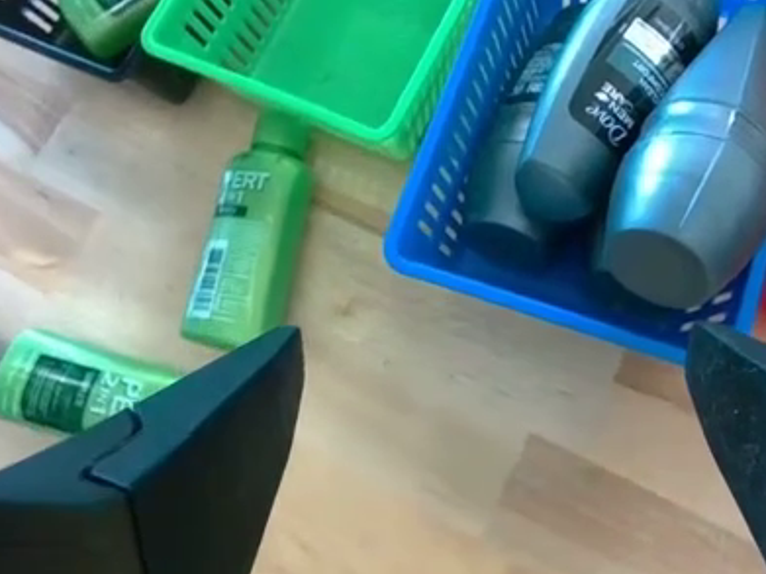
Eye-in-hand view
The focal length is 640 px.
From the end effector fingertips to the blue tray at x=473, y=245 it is 124 mm.
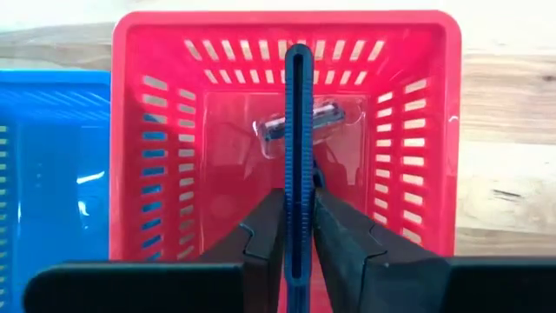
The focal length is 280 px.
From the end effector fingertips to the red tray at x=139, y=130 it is 68 mm.
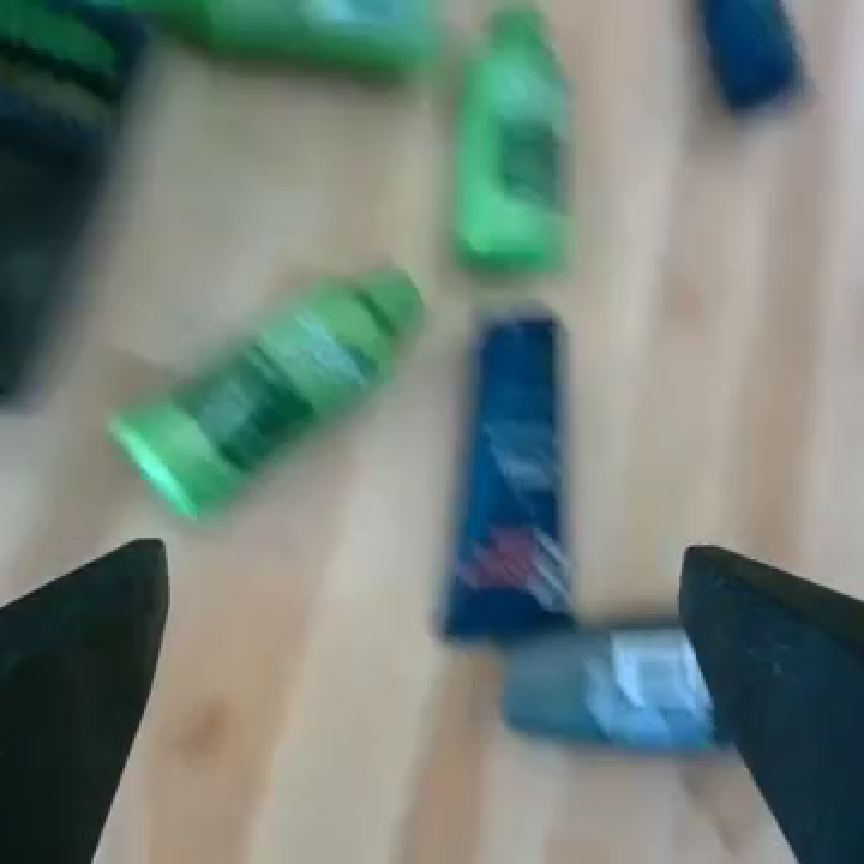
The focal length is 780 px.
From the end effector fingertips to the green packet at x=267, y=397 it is 128 mm.
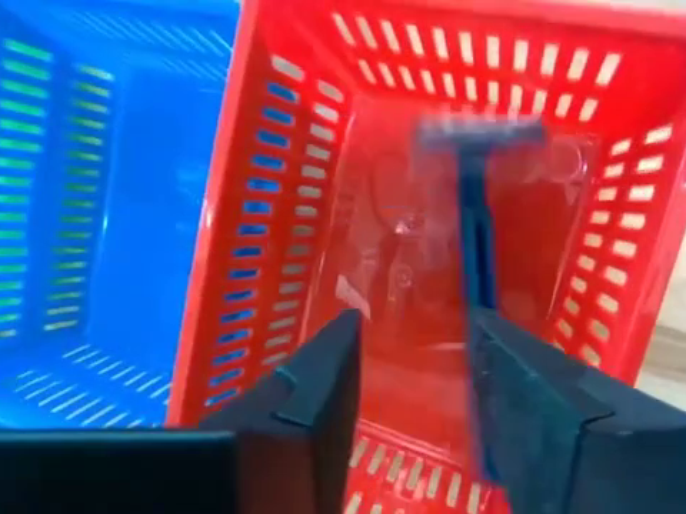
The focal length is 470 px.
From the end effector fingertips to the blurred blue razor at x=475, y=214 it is 59 mm.
